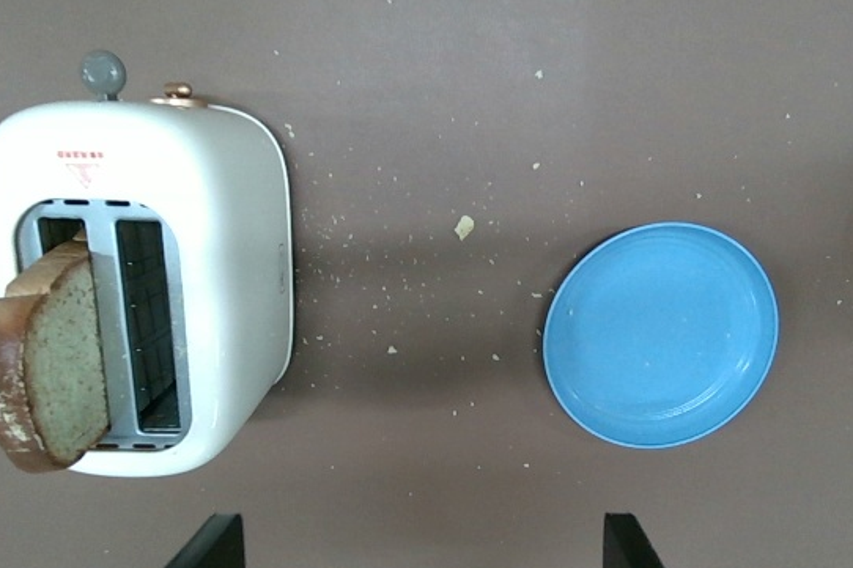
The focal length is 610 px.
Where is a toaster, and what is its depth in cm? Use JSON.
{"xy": [170, 180], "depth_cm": 32.5}
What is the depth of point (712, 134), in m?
0.49
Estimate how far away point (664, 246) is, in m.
0.50
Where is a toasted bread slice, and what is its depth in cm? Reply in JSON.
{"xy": [38, 335], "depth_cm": 29.1}
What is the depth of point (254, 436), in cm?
54.3
